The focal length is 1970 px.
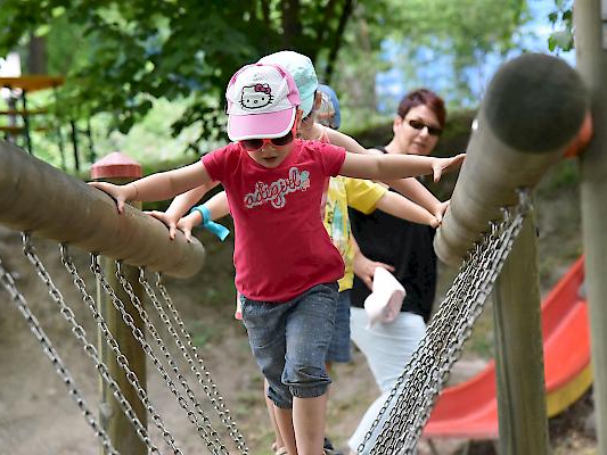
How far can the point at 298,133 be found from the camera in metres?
5.41

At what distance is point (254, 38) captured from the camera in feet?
40.3

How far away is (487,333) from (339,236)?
8.07 m

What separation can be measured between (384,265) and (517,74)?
12.8ft

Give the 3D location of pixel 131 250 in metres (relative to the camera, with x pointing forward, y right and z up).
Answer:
(4.71, -0.41, -0.06)

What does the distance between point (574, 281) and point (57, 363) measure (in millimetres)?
9780

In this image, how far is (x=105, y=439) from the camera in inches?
134

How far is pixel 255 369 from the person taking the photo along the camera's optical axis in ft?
44.2

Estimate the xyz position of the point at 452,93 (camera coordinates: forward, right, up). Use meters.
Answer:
(19.85, 1.50, 1.35)

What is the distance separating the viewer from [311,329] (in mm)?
4692

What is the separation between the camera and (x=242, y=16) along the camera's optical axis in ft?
41.0

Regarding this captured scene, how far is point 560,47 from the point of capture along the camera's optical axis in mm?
6235

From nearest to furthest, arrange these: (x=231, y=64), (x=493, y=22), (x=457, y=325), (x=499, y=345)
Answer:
(x=457, y=325) < (x=499, y=345) < (x=231, y=64) < (x=493, y=22)

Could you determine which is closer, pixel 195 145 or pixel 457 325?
pixel 457 325

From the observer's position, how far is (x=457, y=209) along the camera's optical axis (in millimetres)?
3847

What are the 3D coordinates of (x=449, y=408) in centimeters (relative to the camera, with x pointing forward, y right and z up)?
(1184, 88, -109)

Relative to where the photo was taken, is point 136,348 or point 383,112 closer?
point 136,348

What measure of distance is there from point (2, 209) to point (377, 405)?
3.11m

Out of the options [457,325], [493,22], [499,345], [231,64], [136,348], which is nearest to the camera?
[457,325]

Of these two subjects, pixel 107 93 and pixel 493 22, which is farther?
pixel 493 22

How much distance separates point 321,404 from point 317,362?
0.14 m

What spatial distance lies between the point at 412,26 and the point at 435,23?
58 cm

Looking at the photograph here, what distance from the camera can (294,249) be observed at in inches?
185
